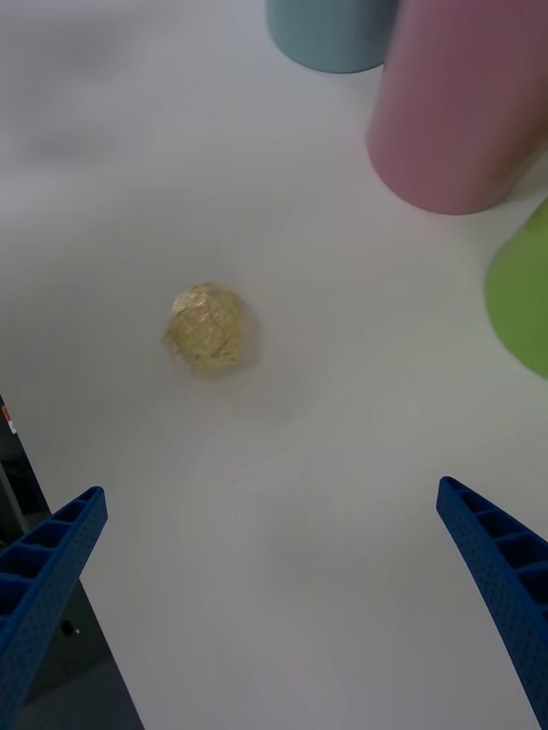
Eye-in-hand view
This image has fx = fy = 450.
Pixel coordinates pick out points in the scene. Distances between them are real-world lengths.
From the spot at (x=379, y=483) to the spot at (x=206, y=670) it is 7 inches.
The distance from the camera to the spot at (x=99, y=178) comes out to 16 inches.
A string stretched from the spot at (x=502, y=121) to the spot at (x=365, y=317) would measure 7 inches.
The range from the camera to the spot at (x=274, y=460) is 14 inches.
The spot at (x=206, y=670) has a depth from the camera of 12 inches.
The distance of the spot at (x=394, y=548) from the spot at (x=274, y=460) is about 4 inches.
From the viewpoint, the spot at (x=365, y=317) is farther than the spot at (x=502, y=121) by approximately 3 inches.
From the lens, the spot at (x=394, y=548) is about 13 inches away.
